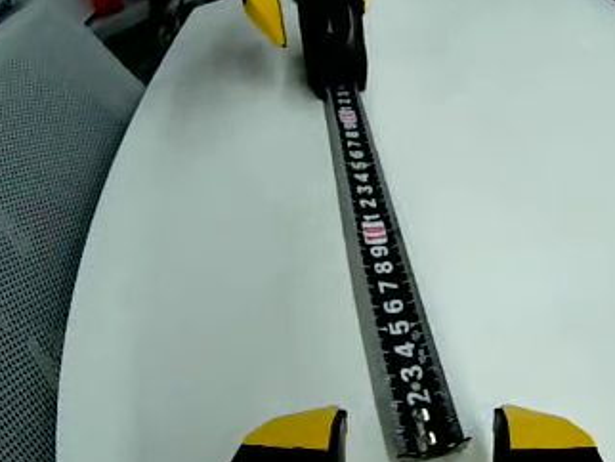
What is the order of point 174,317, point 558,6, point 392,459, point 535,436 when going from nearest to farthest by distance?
point 535,436
point 392,459
point 174,317
point 558,6

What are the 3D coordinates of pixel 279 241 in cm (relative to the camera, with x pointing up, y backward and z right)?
(-0.6, -21.4, -1.5)

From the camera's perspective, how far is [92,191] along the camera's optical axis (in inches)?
12.71

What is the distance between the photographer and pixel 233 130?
0.29m

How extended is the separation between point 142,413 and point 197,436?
1.31 inches

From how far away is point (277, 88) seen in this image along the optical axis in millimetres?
314

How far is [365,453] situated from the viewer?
0.14 m

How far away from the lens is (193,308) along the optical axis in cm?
20.1

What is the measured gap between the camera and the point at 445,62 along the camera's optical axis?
0.29m

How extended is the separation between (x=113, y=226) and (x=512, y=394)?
0.832ft

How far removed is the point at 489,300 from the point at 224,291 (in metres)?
0.13

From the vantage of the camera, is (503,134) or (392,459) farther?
(503,134)

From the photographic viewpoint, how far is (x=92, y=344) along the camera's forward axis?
201mm

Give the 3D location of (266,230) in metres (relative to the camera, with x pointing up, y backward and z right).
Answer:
(0.000, -0.221, -0.023)

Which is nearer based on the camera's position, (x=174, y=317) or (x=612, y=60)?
(x=174, y=317)

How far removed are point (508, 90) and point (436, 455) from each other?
0.24 metres

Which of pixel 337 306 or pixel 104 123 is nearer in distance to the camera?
pixel 337 306

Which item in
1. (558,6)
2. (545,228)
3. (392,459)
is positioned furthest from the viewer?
(558,6)

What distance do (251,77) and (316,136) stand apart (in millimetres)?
119

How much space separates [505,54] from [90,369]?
14.54 inches

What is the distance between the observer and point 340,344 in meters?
0.17

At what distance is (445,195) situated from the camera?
205mm

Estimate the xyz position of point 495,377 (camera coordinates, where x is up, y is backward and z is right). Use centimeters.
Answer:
(-6.1, -14.4, 7.3)
